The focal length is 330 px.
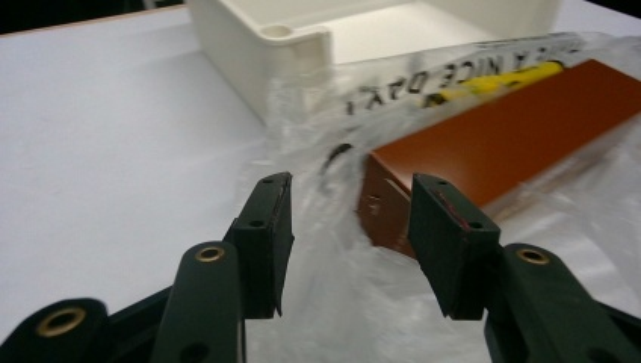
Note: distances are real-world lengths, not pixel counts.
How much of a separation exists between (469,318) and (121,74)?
0.307m

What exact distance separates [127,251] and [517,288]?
175 millimetres

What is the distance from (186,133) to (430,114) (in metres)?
0.161

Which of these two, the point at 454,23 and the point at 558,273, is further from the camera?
the point at 454,23

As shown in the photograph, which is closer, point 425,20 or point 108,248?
point 108,248

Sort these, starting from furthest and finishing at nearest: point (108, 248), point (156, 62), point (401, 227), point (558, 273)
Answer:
point (156, 62) → point (108, 248) → point (401, 227) → point (558, 273)

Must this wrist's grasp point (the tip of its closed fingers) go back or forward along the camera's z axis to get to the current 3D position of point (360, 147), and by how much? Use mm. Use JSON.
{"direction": "forward", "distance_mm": 62}

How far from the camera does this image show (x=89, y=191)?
0.632 ft

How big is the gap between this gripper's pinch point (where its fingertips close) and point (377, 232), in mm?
62

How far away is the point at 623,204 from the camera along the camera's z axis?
0.668 ft

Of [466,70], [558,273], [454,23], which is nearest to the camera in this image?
[558,273]

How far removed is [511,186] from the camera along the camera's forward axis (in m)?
0.140

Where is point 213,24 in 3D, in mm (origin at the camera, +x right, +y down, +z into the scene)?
(-73, -109, 227)

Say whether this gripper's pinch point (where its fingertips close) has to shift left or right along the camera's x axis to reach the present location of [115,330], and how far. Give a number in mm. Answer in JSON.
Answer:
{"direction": "left", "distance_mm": 48}

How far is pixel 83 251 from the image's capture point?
0.168 m

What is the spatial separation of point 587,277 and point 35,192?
1.018 feet

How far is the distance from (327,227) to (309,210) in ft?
0.045

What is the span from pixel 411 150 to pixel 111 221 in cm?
16.4

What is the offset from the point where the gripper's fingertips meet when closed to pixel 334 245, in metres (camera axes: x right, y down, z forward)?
(-0.002, 0.028, 0.063)

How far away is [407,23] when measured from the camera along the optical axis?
1.198 ft

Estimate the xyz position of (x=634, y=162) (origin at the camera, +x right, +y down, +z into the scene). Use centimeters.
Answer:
(22.0, -1.3, 22.7)

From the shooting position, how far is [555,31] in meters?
0.376

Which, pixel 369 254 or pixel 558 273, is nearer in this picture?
pixel 558 273

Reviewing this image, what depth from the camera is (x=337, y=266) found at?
16.8cm

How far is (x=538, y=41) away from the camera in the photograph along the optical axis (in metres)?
0.221

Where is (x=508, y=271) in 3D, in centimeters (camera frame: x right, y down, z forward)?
(3.8, 1.8, 6.5)

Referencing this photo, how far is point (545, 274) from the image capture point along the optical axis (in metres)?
0.062
